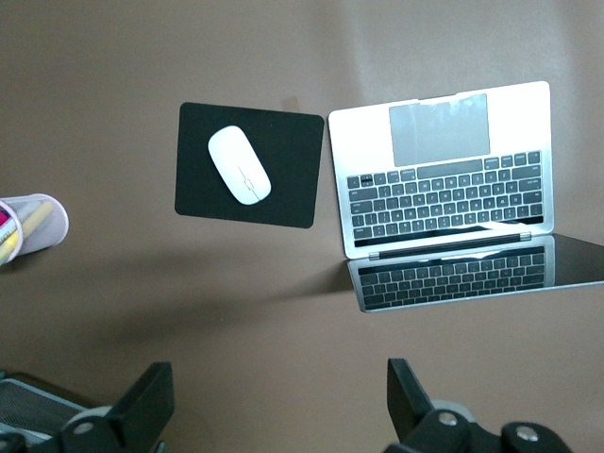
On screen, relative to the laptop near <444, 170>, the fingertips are lower.
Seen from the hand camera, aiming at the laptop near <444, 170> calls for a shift up.
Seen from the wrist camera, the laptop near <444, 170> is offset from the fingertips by 20.4 centimetres to the right.
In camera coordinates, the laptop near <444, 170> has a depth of 50.9 centimetres.
